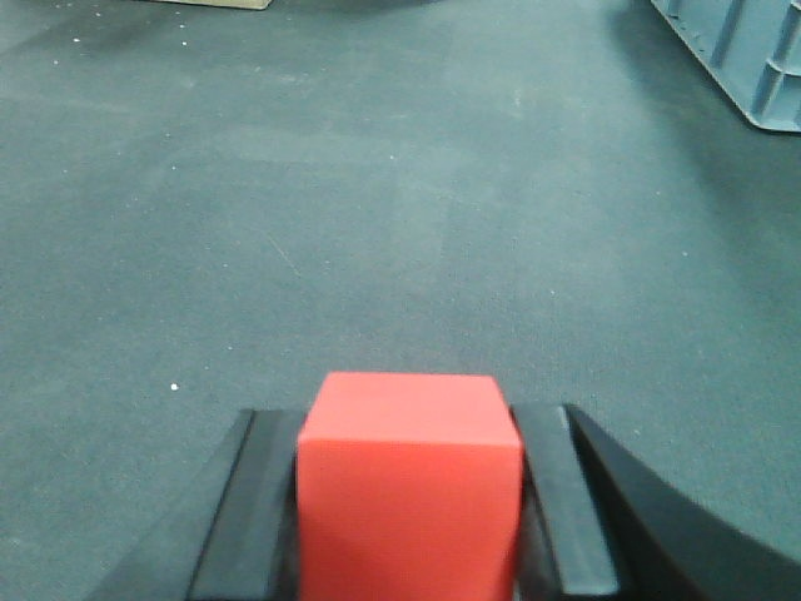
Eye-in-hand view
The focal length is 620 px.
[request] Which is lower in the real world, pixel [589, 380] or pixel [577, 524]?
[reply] pixel [589, 380]
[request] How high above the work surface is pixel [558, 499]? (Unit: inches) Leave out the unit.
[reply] 9.3
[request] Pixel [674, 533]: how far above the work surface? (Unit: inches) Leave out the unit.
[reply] 9.7
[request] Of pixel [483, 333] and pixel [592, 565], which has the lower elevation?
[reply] pixel [483, 333]
